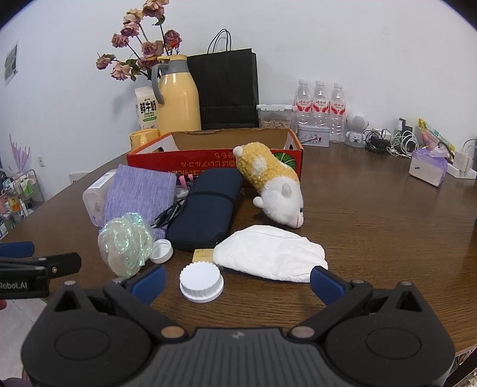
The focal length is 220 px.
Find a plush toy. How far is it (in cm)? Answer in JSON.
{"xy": [275, 180], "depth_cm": 28.0}
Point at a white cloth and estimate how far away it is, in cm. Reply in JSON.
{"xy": [267, 251], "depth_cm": 21.9}
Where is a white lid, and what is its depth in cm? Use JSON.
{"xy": [201, 278], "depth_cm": 19.1}
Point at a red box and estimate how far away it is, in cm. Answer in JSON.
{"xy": [182, 152], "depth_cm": 36.5}
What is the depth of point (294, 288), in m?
0.195
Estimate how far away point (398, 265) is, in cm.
20.3
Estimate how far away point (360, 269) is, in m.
0.206
